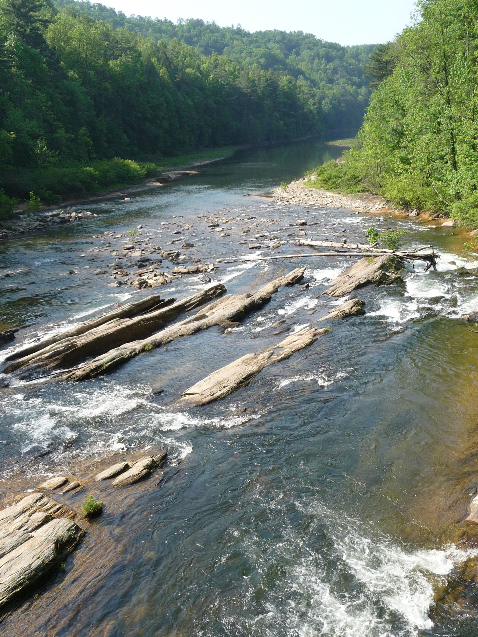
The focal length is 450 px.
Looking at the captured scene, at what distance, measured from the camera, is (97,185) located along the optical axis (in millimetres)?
69041

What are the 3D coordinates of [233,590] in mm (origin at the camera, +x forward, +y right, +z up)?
(8904, -117, -5597)

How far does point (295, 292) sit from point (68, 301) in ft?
44.8

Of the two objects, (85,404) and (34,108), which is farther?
(34,108)

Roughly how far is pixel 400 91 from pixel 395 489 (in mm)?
47800

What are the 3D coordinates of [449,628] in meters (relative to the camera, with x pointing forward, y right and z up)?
(7.63, 3.79, -5.58)

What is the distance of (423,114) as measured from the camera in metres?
38.8

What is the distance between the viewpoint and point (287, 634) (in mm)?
7864

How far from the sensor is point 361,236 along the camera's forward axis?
37497 millimetres

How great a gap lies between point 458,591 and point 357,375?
9333 millimetres

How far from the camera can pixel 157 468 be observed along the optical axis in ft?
42.2

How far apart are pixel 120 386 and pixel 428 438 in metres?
11.4

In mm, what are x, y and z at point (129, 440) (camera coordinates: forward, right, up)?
(14083, -3451, -3887)

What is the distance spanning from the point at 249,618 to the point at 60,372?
44.1 feet

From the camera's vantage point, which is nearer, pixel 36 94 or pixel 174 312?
pixel 174 312

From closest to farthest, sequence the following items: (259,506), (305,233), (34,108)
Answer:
(259,506) → (305,233) → (34,108)

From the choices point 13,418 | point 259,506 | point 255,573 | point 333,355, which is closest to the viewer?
point 255,573

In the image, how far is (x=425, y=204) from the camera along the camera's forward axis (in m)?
42.4

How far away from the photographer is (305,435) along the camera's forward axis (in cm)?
1379

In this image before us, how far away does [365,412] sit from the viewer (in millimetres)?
14698

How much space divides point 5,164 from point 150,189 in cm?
2379

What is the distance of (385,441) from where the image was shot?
13052mm
